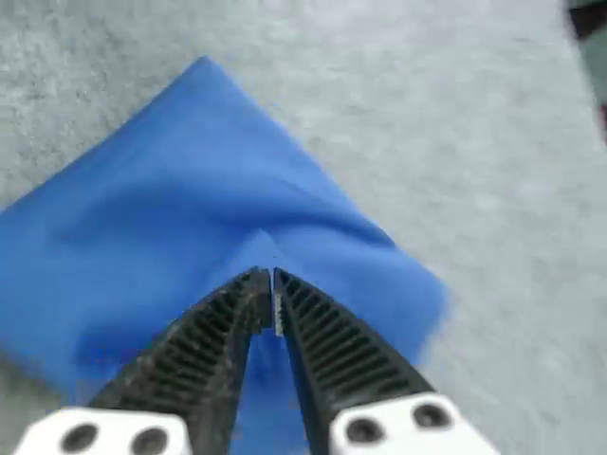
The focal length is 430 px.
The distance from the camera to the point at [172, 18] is 214 millimeters.
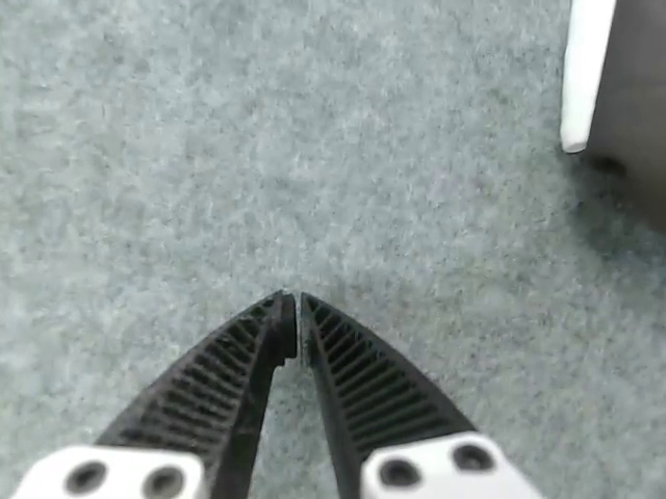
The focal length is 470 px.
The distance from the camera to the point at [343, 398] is 94 millimeters.
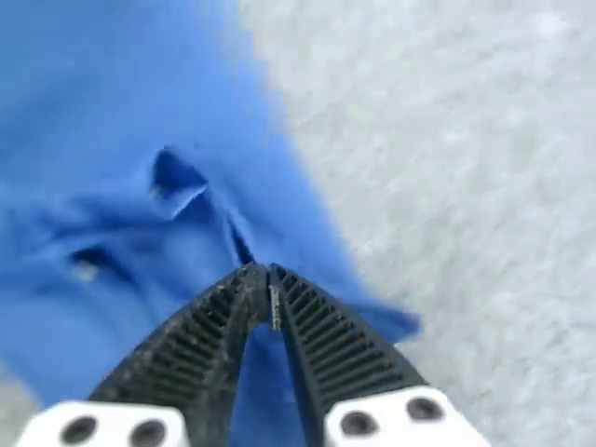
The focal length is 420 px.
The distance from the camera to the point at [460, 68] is 171 millimeters.
